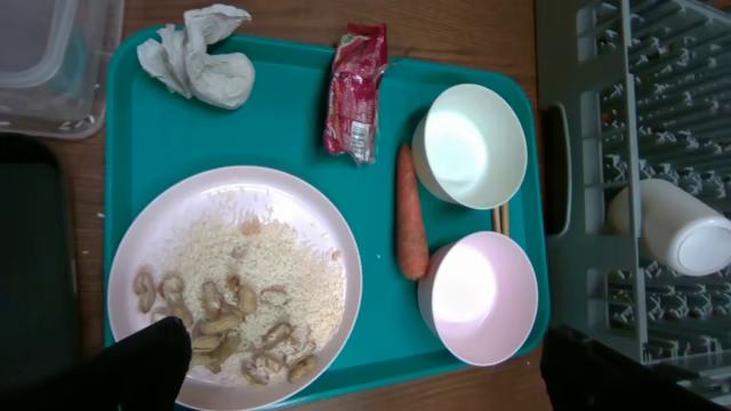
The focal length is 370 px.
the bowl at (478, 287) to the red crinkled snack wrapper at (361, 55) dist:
25.1cm
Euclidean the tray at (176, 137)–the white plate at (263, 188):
7.9cm
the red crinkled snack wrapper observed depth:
33.9cm
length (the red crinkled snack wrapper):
11.6cm
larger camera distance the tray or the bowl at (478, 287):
the bowl
